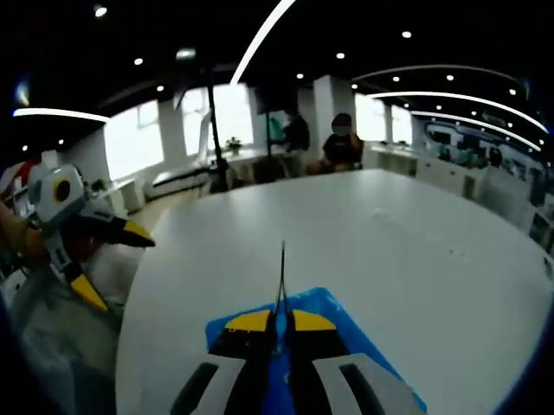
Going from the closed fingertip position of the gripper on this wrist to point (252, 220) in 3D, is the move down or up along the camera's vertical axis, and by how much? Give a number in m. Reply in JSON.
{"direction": "up", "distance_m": 0.065}

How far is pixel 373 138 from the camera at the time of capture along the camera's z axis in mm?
4342

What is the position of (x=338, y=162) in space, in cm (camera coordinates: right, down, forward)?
(66.6, -66.7, 191.6)

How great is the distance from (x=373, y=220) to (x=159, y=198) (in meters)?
4.375

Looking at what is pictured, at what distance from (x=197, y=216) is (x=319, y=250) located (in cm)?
37.9

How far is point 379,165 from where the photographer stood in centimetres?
259.7

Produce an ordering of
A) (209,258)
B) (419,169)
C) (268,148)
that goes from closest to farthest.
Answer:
(209,258)
(268,148)
(419,169)

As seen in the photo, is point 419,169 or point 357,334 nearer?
point 357,334

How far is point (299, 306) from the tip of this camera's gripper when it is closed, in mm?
53

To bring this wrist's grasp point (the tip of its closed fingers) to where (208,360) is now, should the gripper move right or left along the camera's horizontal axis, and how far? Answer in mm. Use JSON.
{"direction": "left", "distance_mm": 30}

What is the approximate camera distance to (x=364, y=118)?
4008 millimetres

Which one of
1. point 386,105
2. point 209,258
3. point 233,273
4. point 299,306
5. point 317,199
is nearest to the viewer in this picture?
point 299,306

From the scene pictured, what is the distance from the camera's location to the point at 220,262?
0.313 metres

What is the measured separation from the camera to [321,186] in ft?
2.267

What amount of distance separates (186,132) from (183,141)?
0.662 ft

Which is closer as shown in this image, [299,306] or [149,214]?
[299,306]

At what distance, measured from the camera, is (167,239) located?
40.3cm

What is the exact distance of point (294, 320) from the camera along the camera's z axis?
9.0cm

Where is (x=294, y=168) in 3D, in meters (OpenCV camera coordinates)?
(0.196, -0.690, 2.305)

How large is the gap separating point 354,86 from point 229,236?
5014 millimetres

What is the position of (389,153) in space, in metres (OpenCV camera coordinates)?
(1.777, -1.105, 2.456)

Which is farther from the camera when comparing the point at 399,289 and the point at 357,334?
the point at 399,289

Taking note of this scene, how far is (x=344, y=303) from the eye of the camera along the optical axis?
212 millimetres

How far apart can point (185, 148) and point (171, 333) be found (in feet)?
13.691

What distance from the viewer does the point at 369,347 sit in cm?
10.8

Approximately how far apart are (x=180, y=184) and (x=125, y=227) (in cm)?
420.7

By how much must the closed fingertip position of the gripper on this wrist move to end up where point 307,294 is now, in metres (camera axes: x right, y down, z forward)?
(0.024, 0.011, 0.047)
